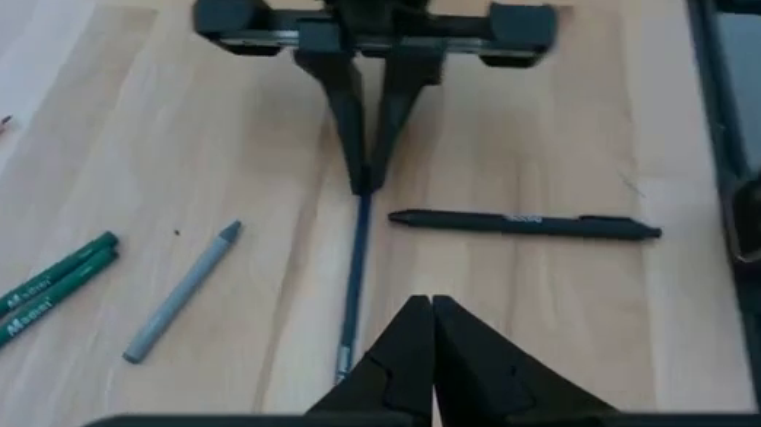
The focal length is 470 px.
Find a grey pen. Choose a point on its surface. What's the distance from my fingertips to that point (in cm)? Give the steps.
Where the fingertips would meet: at (432, 320), depth ≈ 11.0 cm
Grey pen: at (149, 334), depth ≈ 23.5 cm
Ahead = object depth − fingertip depth = 23.5 − 11.0 = 12.5 cm
Right of the fingertips ≈ -13.0 cm
Down from the fingertips ≈ 2.9 cm
Straight-line distance = √(ahead² + right² + down²) = √(12.5² + (-13.0)² + 2.9²) = 18.3 cm
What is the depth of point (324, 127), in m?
0.289
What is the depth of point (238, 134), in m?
0.289
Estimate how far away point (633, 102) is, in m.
0.292
